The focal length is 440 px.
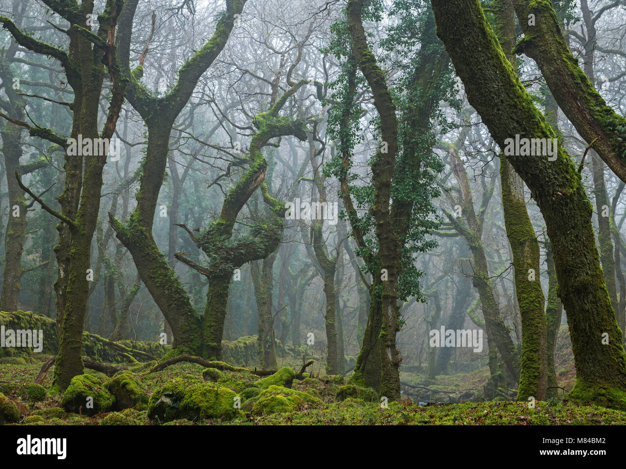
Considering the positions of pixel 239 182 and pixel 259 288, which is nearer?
pixel 239 182

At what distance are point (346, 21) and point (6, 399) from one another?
1140 cm

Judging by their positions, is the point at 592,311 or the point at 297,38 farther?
the point at 297,38

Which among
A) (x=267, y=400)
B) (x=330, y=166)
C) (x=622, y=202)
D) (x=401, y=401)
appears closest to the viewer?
(x=267, y=400)

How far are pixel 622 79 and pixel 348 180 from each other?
21079 mm

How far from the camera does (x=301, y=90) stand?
25888 millimetres

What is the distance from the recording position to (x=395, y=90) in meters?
12.5

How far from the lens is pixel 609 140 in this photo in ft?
20.7

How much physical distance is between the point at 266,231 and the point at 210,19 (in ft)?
59.9

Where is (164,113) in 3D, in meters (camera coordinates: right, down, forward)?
(-4.53, -3.69, 13.26)

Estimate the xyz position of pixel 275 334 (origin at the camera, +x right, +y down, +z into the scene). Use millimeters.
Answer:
(-2730, 7306, 31849)

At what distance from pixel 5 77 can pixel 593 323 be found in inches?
841

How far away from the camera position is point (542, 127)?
5927mm

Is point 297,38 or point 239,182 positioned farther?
point 297,38

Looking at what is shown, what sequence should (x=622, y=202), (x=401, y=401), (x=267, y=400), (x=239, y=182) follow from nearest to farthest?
(x=267, y=400), (x=401, y=401), (x=239, y=182), (x=622, y=202)

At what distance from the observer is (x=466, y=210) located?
18.4m

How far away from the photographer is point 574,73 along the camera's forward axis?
682 centimetres

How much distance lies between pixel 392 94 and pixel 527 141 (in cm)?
647

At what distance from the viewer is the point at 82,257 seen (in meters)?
7.53

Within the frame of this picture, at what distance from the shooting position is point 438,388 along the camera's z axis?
73.9 feet

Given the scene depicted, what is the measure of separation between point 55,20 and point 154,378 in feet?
73.2

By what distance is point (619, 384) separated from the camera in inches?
217

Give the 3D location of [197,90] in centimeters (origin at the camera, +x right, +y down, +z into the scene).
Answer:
(-748, -937, 2820)
